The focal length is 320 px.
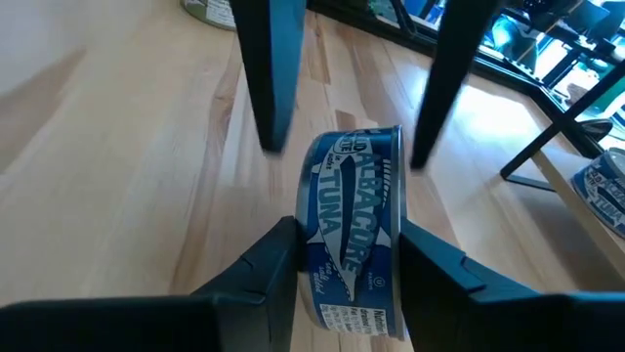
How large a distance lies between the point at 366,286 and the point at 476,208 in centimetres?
21.3

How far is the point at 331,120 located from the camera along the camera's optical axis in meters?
0.28

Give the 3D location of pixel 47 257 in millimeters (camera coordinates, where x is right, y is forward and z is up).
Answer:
(-113, 130, -33)

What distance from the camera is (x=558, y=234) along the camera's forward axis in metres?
0.29

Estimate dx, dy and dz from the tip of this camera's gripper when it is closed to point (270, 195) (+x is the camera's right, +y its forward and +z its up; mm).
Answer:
(-40, 88, 8)

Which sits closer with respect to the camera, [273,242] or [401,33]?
[273,242]

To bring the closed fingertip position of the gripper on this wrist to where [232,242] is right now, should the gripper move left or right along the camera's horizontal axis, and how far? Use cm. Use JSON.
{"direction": "left", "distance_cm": 5.6}

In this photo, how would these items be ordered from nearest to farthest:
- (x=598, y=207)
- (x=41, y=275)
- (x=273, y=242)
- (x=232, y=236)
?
1. (x=273, y=242)
2. (x=41, y=275)
3. (x=232, y=236)
4. (x=598, y=207)

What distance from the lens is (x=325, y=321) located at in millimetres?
108

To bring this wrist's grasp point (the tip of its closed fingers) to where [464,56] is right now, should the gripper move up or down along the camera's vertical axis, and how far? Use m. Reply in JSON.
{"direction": "up", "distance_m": 0.051}

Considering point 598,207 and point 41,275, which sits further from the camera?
point 598,207

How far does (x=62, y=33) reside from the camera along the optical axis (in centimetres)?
22.2

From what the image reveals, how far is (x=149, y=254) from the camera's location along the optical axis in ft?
0.48

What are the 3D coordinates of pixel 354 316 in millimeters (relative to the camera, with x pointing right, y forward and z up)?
(11, 102, -45)

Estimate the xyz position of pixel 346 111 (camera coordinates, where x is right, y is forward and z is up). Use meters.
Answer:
(0.026, 0.298, 0.062)

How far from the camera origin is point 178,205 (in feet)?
0.55

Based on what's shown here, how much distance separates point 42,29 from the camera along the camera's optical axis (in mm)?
217

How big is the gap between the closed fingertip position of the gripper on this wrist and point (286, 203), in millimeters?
94

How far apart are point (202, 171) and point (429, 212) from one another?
0.17 m

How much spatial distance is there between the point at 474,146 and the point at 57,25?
38.9cm

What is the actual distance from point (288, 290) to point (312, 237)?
0.078 feet

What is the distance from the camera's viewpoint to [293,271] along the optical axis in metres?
0.08

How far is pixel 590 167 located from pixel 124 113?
34.8cm

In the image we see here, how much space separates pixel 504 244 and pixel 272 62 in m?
0.24

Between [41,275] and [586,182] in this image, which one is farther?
[586,182]

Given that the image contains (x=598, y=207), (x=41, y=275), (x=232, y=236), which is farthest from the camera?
(x=598, y=207)

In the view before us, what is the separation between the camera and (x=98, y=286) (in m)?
0.13
